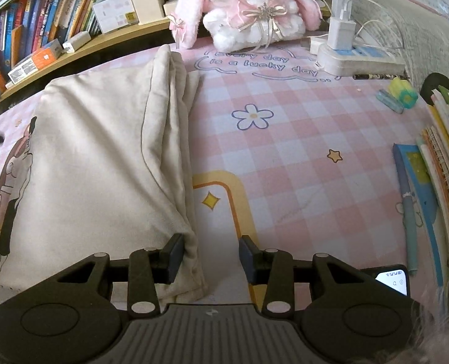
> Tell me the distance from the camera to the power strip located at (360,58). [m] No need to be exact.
0.25 m
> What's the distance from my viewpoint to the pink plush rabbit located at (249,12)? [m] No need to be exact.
0.26 m
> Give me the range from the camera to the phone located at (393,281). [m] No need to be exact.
0.13 m
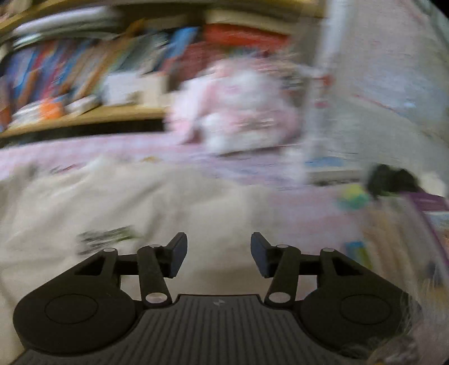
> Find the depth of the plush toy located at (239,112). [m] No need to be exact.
0.34 m
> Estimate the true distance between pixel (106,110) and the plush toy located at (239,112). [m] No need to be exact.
0.29 m
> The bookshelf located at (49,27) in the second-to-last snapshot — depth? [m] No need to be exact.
0.31 m
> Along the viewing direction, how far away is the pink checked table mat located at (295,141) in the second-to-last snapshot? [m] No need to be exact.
0.22 m
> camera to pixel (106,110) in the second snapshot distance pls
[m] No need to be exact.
0.39 m
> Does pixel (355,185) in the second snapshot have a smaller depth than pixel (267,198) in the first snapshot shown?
nope
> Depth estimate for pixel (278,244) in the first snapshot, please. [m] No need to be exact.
0.17 m
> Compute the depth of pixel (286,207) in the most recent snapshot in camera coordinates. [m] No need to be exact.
0.30 m
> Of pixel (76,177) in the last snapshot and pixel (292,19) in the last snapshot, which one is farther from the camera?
pixel (292,19) in the last snapshot
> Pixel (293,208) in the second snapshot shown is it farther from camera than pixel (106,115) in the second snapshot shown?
nope
